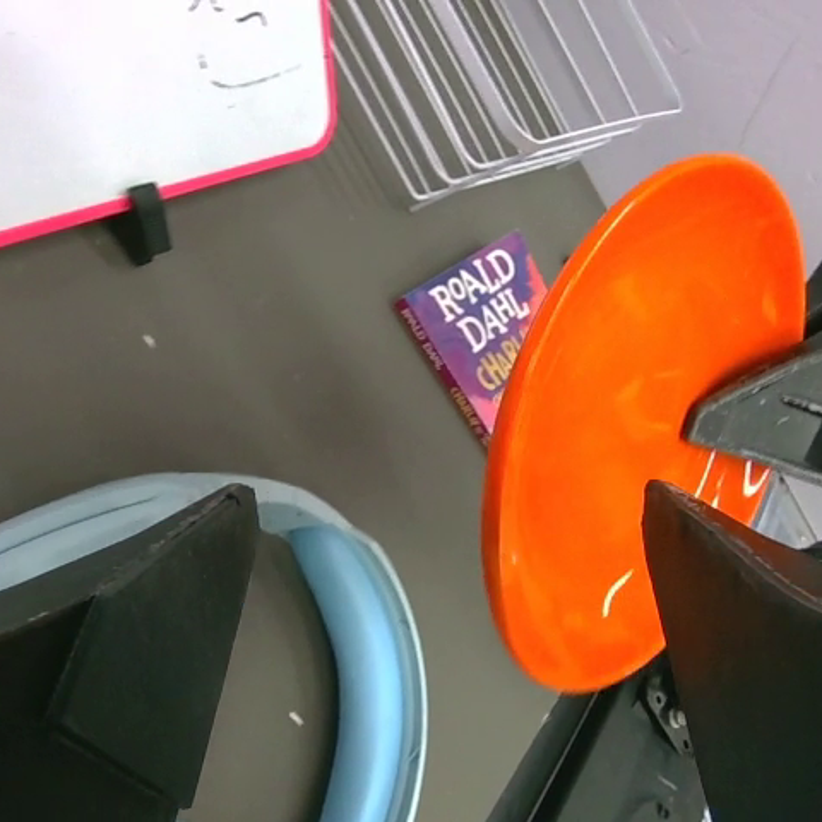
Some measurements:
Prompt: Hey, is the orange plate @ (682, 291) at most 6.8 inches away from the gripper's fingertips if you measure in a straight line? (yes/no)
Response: Yes

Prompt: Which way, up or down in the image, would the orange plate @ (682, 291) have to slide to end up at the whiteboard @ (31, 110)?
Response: Up

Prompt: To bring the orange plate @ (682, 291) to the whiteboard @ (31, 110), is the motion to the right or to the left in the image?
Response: Left

